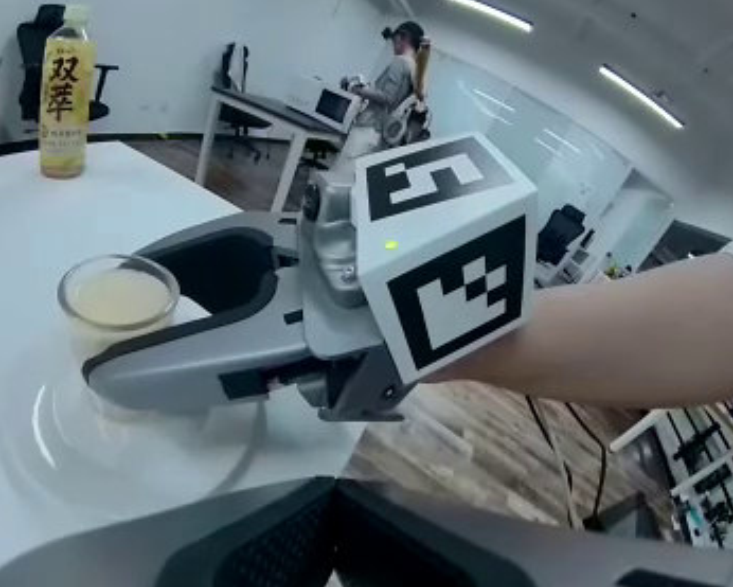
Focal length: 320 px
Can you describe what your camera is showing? A gripper with black-and-white square markers holds a glass of pale liquid over a clear plate on a white table, with a bottle nearby and a person standing in the room behind.
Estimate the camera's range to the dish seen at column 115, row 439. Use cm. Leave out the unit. 13.1
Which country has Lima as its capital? Peru
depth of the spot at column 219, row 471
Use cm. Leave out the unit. 14.7
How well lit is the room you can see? The room is brightly lit by strip lights on the ceiling.
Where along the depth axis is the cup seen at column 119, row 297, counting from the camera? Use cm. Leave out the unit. 11.7
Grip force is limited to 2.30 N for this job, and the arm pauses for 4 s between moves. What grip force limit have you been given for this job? The grip force limit is 2.30 N.
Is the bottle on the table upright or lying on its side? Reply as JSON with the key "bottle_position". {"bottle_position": "upright"}
